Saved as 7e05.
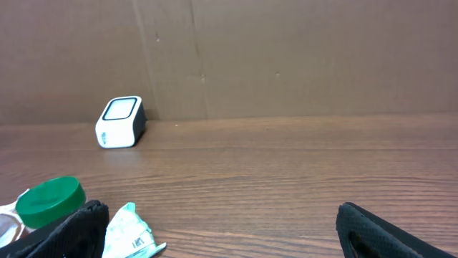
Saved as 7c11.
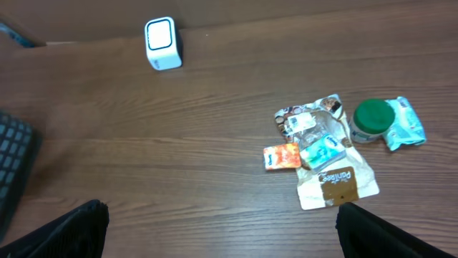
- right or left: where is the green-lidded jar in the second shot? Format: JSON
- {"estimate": "right"}
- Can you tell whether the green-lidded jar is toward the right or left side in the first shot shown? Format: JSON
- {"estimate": "left"}
